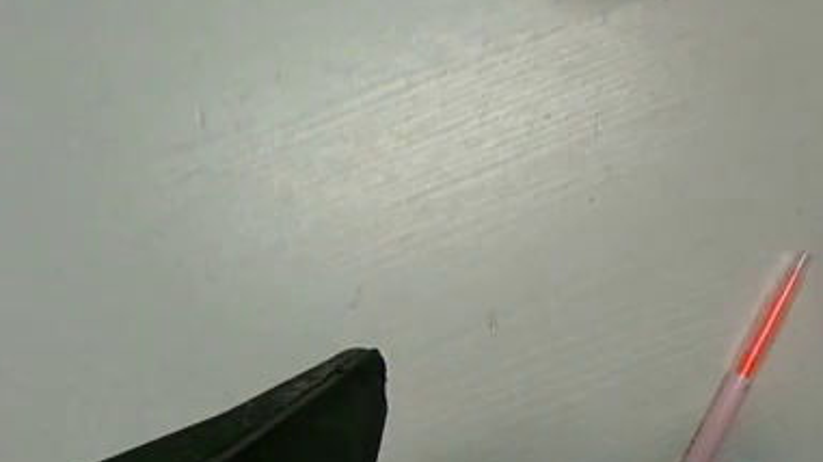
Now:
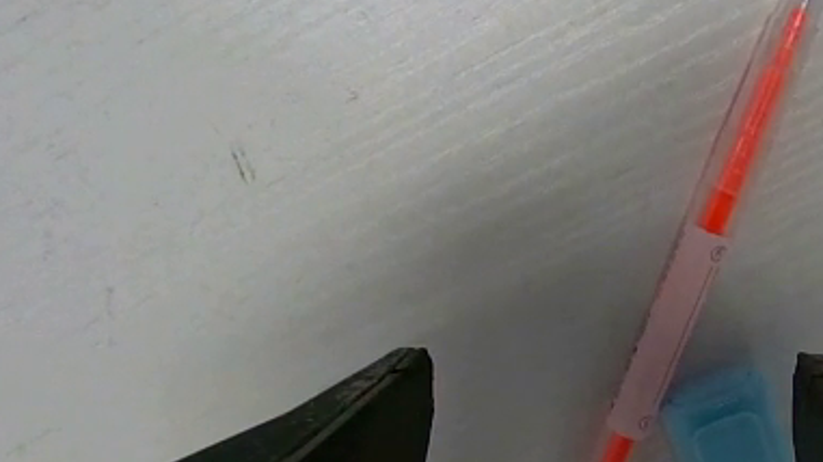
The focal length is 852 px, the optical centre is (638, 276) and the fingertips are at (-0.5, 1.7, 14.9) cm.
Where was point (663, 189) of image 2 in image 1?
[716, 356]
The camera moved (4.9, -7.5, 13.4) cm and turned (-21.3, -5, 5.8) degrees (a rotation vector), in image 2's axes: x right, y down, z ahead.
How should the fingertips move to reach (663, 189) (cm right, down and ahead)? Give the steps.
In image 1: (716, 356)
Lens distortion: small
With the camera's turn undone = (716, 356) rotated by (21.3, 5, -5.8) degrees = (788, 19)
Parallax in y = 19 - 189 = -170 px
Pixels from centre = 19 - 276 = -257 px
Depth = (focal length * move down - pixels from centre * move ahead) / parallax = (852 * (-7.5) - (-257) * 13.4) / (-170) = (-6390 - (-3443.8)) / (-170) = -2946.2 / (-170) = 17.3 cm
Right of the camera = (x - centre x) * depth / focal length = (663 - 638) * 17.3 / 852 = 0.5 cm
Down from the camera = (y - centre y) * depth / focal length = (189 - 276) * 17.3 / 852 = -1.8 cm
Offset = (right, down, depth) - fingertips = (0.5, -1.8, 17.3) - (-0.5, 1.7, 14.9) = (1.0, -3.5, 2.4) cm
Between the fingers? no
